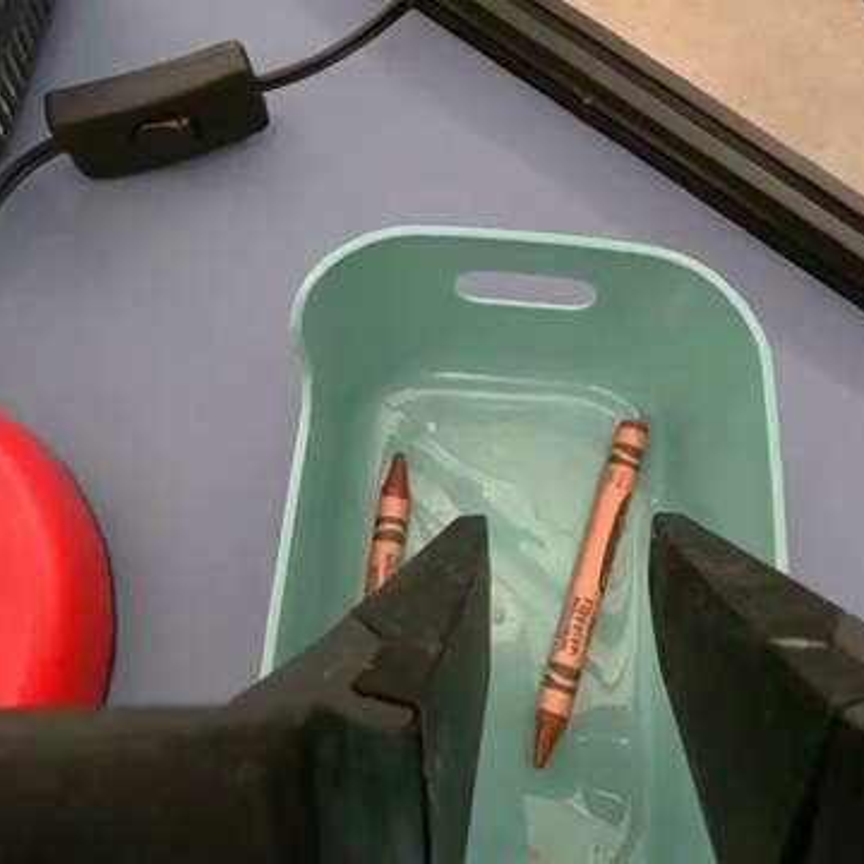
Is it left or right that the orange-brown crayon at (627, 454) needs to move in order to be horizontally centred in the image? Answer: left
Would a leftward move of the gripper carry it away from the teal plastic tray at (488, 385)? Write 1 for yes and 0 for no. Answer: 0
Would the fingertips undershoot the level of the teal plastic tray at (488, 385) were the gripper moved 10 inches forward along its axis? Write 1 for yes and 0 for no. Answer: 0
